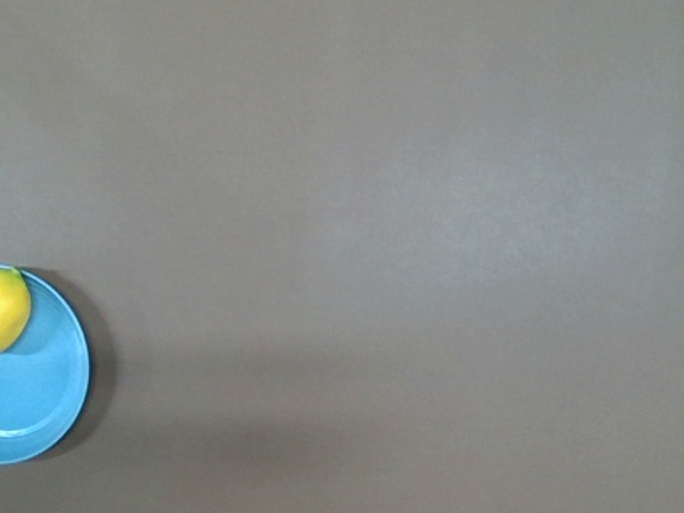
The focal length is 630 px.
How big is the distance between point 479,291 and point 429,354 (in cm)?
7.6

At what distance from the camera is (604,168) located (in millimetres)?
586

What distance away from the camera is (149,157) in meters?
0.617

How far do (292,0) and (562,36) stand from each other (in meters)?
0.254

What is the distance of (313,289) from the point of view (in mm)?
601

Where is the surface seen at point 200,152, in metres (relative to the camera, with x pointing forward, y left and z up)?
(0.613, 0.137, 0.100)

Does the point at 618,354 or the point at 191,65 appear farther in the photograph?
the point at 191,65

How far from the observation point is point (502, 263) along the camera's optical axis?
0.589m

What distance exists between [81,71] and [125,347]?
0.274 m

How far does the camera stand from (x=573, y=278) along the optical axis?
584 mm

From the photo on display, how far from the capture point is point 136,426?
60.9 centimetres

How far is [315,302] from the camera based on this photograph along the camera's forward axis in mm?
600

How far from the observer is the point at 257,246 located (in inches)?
23.87

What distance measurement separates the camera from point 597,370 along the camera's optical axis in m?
0.579

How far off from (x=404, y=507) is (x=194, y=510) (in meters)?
0.208

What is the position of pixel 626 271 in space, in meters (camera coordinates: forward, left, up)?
(0.581, -0.265, -0.015)

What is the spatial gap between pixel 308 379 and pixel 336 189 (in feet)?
0.606

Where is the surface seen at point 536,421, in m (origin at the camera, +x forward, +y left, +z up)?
(0.582, -0.185, -0.157)

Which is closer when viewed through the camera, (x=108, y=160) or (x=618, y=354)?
(x=618, y=354)

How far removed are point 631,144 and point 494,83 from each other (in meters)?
0.138
